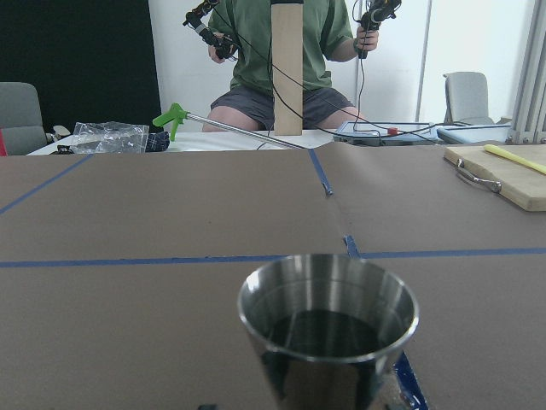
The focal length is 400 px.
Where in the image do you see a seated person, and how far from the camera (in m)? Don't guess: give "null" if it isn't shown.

(250, 60), 1.61 metres

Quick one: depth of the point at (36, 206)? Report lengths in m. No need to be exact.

0.50 metres

